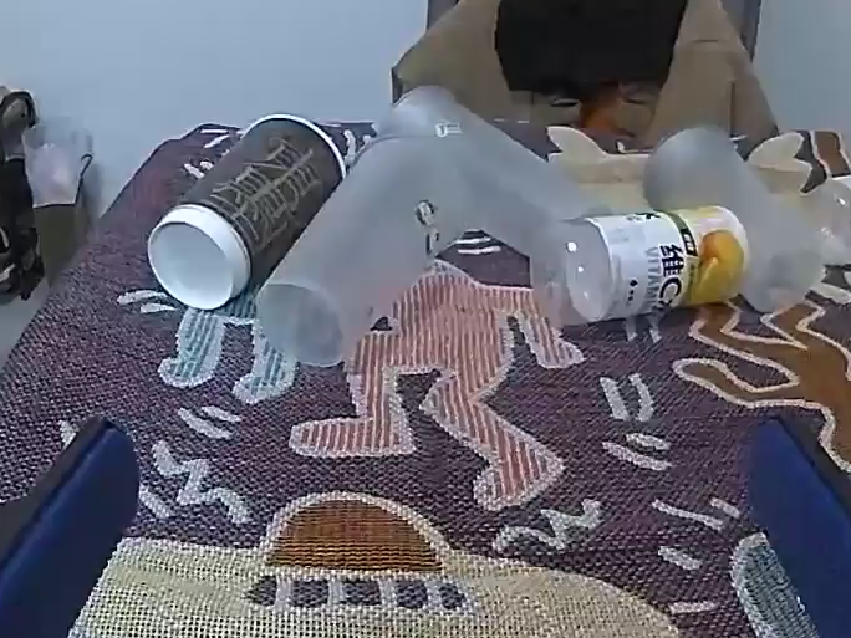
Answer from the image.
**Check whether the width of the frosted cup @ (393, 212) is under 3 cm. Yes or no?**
No

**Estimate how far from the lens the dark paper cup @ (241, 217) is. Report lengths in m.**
0.432 m

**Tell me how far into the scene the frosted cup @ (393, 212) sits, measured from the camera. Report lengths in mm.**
447 mm

